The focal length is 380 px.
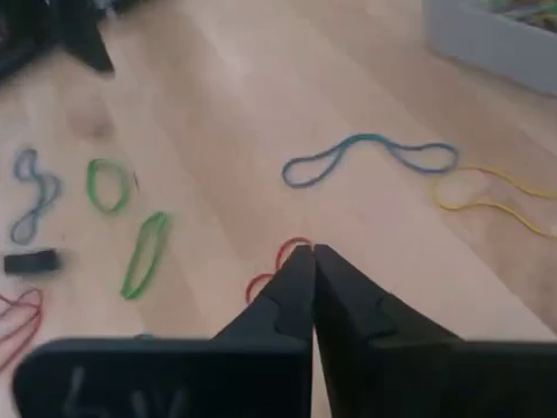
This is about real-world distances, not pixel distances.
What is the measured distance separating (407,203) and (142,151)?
255 mm

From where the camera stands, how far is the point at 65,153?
1.306 ft

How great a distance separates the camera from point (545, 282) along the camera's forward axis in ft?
0.785

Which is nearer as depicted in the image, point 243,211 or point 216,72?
point 243,211

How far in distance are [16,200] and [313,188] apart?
0.311 m

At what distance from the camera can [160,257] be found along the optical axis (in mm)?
313

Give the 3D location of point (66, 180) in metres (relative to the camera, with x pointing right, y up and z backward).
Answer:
(-0.217, 0.029, -0.380)

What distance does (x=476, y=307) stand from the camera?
242mm

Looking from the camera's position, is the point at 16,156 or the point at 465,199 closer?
the point at 465,199

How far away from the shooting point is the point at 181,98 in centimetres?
39.4

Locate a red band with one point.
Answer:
(279, 264)

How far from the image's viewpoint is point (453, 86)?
32.2 cm

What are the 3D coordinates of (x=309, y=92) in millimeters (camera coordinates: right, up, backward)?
(29, 110, -357)

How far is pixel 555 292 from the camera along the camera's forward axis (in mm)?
236

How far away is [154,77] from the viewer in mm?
420

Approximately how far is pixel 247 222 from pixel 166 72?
221 mm

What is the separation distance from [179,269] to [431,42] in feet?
0.974

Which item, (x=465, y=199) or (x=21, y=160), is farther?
(x=21, y=160)

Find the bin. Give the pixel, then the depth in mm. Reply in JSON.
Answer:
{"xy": [539, 42], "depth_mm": 264}
